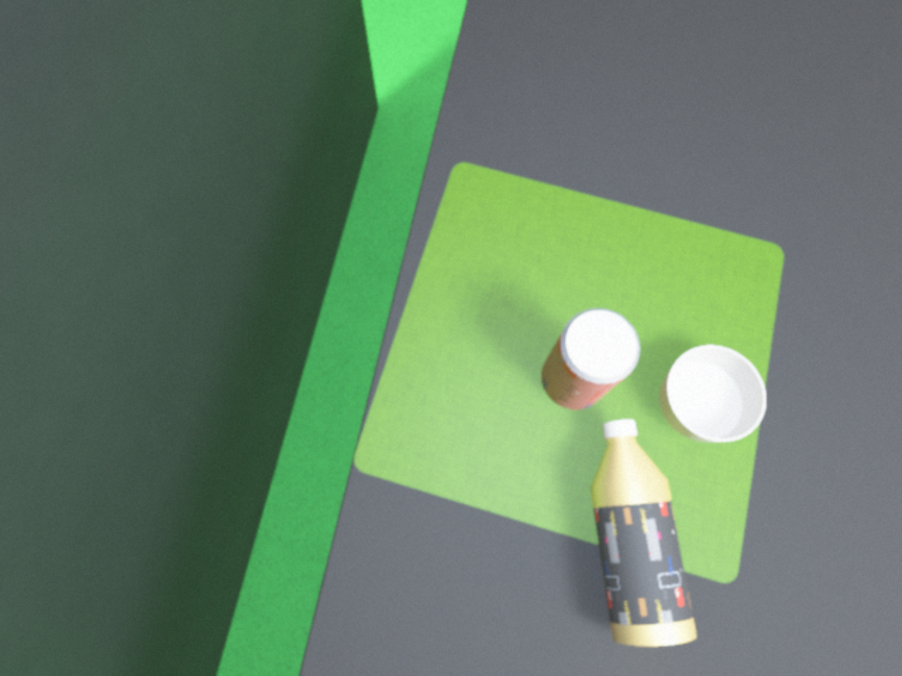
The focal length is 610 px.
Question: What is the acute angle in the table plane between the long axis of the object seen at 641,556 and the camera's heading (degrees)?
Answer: ~6°

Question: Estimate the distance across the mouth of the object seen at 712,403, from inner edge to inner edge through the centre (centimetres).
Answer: ~8.9 cm

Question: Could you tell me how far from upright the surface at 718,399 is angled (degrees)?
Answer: ~90°

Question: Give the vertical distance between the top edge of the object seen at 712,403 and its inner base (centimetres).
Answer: ~3.5 cm

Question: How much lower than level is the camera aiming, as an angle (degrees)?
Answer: ~72°

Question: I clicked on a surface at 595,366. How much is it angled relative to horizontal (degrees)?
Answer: ~0°

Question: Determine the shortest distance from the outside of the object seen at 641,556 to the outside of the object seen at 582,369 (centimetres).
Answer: ~2.3 cm

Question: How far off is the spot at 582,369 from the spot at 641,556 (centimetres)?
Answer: ~16.5 cm

